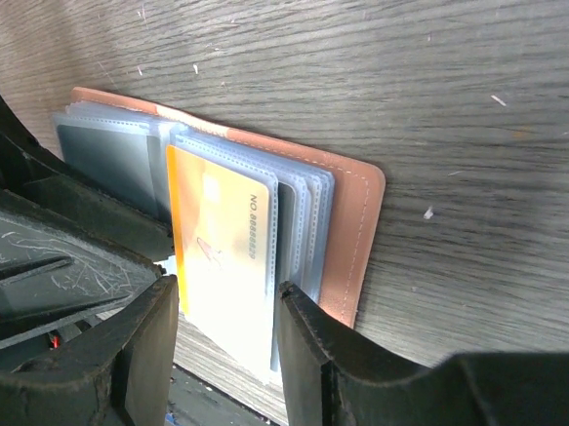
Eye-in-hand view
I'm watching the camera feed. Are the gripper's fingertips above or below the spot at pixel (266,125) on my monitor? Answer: In the photo, the gripper's fingertips are below the spot at pixel (266,125).
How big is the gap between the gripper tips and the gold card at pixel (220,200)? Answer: Estimated at 32 mm.
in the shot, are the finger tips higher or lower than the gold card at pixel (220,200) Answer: In the shot, the finger tips appear lower than the gold card at pixel (220,200).
